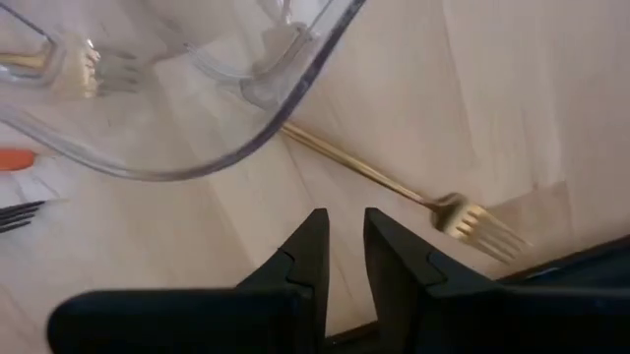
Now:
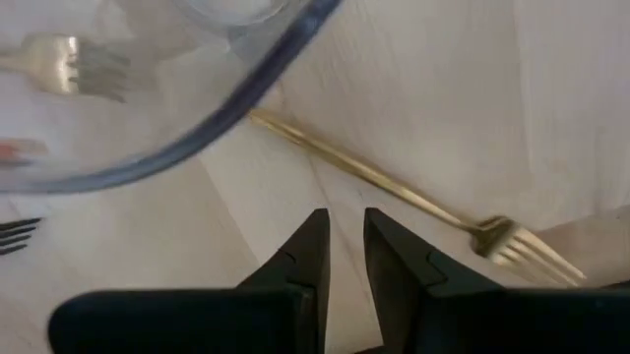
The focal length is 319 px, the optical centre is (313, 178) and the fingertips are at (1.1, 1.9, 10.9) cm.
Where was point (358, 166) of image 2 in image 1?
[326, 147]
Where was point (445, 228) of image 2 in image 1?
[407, 204]
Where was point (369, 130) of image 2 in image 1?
[336, 118]
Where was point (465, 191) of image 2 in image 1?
[421, 172]
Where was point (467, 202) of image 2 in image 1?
[424, 180]
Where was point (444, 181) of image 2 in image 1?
[403, 161]
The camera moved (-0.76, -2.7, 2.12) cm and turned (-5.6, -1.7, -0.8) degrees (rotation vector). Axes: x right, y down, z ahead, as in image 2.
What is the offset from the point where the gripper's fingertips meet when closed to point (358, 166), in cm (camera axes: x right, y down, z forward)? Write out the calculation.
In image 1: (326, 147)
Lens distortion: small
With the camera's turn undone = (326, 147) rotated by (5.6, 1.7, 0.8) degrees = (336, 115)
Parallax in y = 115 - 166 = -51 px
Pixels from centre = 115 - 178 = -63 px
Depth = (focal length * move down - pixels from centre * move ahead) / parallax = (319 * (-2.7) - (-63) * 2.12) / (-51) = (-861.3 - (-133.56)) / (-51) = -727.74 / (-51) = 14.3 cm
Right of the camera = (x - centre x) * depth / focal length = (358 - 313) * 14.3 / 319 = 2.0 cm
Down from the camera = (y - centre y) * depth / focal length = (166 - 178) * 14.3 / 319 = -0.5 cm
From the fingertips = (right, down, depth) - fingertips = (2.0, -0.5, 14.3) - (1.1, 1.9, 10.9) = (0.9, -2.4, 3.4) cm
Between the fingers? no
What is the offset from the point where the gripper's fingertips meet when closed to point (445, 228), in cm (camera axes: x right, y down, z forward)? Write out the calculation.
In image 1: (407, 204)
Lens distortion: small
With the camera's turn undone = (407, 204) rotated by (5.6, 1.7, 0.8) degrees = (417, 174)
Parallax in y = 174 - 228 = -54 px
Pixels from centre = 174 - 178 = -4 px
Depth = (focal length * move down - pixels from centre * move ahead) / parallax = (319 * (-2.7) - (-4) * 2.12) / (-54) = (-861.3 - (-8.48)) / (-54) = -852.82 / (-54) = 15.8 cm
Right of the camera = (x - centre x) * depth / focal length = (445 - 313) * 15.8 / 319 = 6.5 cm
Down from the camera = (y - centre y) * depth / focal length = (228 - 178) * 15.8 / 319 = 2.5 cm
From the fingertips = (right, down, depth) - fingertips = (6.5, 2.5, 15.8) - (1.1, 1.9, 10.9) = (5.4, 0.6, 4.9) cm
Between the fingers? no
